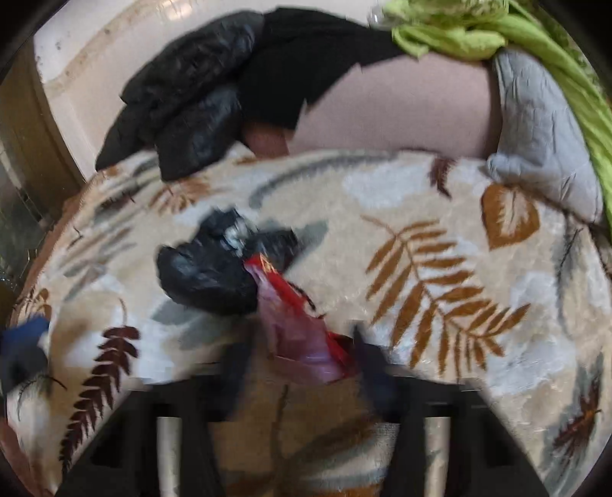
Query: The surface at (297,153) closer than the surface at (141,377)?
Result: no
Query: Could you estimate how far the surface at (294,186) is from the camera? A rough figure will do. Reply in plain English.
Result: It's roughly 28 cm from the lens.
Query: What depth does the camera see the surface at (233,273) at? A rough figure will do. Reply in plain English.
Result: That's 15 cm.
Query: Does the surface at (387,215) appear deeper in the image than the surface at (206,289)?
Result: yes
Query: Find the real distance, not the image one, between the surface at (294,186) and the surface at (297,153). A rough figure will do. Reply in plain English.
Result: That's roughly 13 cm.
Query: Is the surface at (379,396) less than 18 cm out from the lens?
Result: yes
